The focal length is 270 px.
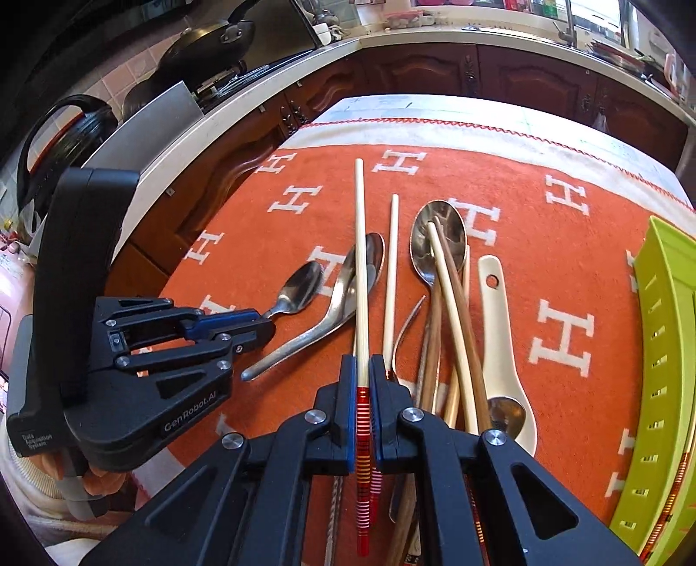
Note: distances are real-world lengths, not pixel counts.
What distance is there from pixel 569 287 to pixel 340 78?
0.75 meters

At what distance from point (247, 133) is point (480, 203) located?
16.42 inches

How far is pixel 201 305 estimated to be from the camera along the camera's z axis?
221 millimetres

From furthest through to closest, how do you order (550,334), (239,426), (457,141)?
1. (457,141)
2. (239,426)
3. (550,334)

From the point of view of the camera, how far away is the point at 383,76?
0.63 m

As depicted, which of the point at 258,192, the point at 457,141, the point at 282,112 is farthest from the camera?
the point at 282,112

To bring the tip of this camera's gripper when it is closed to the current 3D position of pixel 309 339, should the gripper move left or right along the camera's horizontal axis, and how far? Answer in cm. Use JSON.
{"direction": "left", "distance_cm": 3.3}

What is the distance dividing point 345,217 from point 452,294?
0.407ft

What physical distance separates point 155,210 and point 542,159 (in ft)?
1.63

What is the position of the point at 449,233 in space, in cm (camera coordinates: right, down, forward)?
(6.1, -4.4, 17.0)

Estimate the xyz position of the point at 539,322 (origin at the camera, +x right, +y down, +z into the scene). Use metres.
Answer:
(0.114, 0.015, 0.141)

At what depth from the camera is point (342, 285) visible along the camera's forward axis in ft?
0.60

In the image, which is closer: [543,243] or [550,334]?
[550,334]

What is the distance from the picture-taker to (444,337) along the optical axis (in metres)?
0.14

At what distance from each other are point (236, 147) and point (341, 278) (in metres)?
0.37

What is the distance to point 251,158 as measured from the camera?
16.49 inches

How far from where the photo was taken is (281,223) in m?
0.24

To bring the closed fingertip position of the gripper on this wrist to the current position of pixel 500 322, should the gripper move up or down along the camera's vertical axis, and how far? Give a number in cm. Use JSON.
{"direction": "up", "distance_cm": 2.4}

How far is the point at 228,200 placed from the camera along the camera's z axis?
0.990 ft

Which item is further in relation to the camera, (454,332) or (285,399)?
(285,399)

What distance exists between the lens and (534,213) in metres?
0.18

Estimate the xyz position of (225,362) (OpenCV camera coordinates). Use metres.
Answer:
(-0.066, 0.031, 0.116)

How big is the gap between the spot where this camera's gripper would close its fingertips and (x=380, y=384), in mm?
33

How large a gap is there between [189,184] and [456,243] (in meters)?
0.39

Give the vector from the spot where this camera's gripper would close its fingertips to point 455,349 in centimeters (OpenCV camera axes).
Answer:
(5.0, -1.0, 0.3)

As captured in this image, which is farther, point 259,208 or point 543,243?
point 259,208

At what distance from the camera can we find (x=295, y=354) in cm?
17.3
